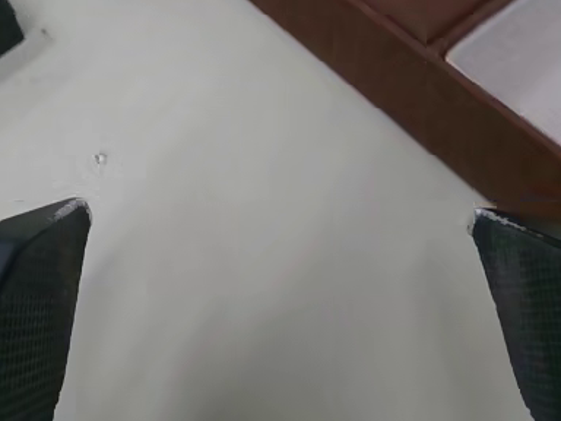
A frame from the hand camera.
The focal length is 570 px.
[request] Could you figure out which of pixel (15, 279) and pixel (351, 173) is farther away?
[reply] Farther: pixel (351, 173)
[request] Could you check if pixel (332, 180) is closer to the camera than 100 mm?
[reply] Nope
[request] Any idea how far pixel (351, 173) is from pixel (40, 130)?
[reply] Around 86 mm, point to point.
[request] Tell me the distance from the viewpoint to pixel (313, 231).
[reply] Around 138 mm.
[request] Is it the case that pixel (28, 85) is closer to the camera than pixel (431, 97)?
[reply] Nope
